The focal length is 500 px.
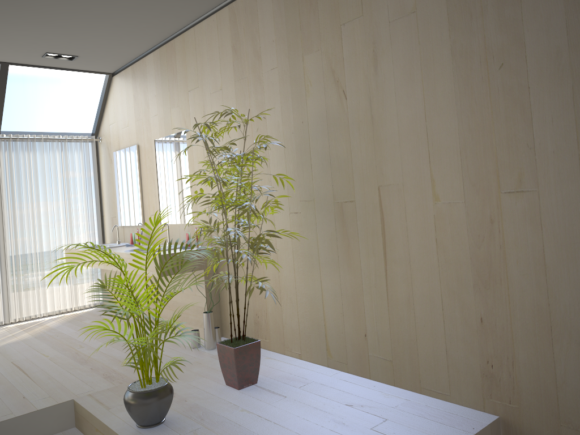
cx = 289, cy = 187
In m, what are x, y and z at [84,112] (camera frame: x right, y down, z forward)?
(-6.36, -2.32, 15.53)

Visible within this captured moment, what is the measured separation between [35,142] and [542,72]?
534cm

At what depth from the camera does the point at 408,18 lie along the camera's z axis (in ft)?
8.95

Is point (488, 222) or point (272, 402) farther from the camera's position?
point (272, 402)

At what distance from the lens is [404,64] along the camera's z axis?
276 cm

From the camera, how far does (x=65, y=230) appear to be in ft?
19.3

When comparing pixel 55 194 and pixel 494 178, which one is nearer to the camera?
pixel 494 178

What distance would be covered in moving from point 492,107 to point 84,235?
16.7 feet

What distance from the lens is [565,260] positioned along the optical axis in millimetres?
2175

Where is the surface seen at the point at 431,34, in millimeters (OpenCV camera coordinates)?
(740, -802, 2624)

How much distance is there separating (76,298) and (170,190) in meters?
2.12

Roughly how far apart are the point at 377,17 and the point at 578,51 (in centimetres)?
113

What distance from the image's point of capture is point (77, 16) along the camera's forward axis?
408 centimetres

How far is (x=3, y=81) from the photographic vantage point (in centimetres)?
524

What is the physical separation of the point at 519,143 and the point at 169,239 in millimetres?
3271

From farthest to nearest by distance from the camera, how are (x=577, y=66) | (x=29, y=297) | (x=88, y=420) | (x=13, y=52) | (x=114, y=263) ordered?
(x=29, y=297)
(x=13, y=52)
(x=88, y=420)
(x=114, y=263)
(x=577, y=66)

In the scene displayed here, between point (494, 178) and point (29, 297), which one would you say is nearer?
point (494, 178)

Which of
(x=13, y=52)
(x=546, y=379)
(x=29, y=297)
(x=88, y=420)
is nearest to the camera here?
(x=546, y=379)

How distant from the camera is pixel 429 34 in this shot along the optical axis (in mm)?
2632

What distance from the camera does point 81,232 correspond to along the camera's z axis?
6.03 m

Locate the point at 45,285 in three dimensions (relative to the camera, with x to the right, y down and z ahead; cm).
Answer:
(-278, 112, 569)

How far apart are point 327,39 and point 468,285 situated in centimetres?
172

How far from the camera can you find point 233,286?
163 inches
